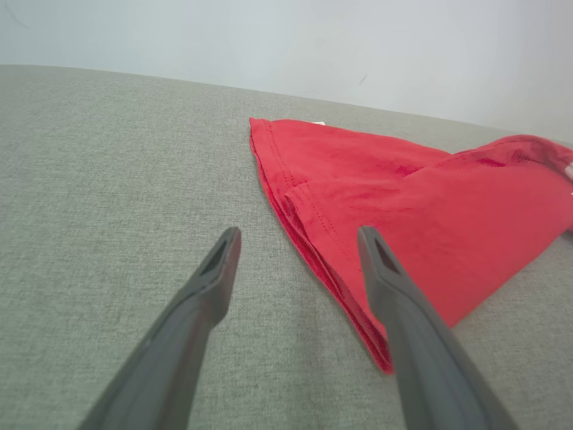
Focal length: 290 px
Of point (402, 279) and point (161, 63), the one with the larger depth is point (161, 63).
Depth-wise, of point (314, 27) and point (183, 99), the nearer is point (183, 99).
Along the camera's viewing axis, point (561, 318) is 17.1 cm out.
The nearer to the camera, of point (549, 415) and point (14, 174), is point (549, 415).
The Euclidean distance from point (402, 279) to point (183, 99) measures 30.0 cm.
